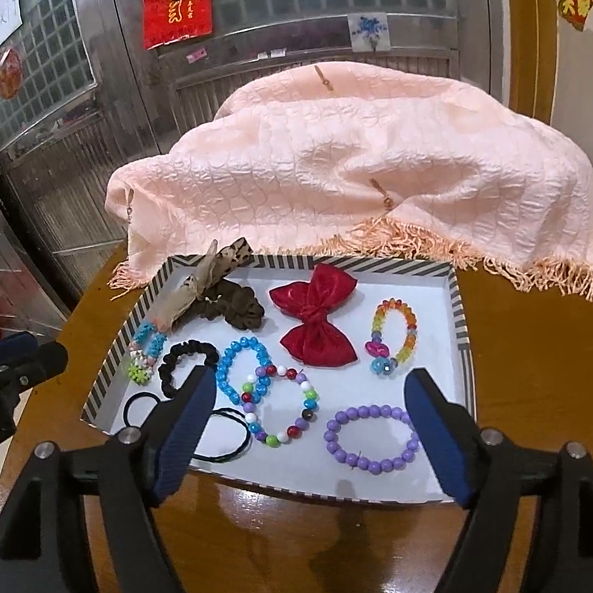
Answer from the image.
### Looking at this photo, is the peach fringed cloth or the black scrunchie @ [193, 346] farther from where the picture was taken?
The peach fringed cloth.

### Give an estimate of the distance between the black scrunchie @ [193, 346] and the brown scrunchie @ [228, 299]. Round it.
2 inches.

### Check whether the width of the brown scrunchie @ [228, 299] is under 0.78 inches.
No.

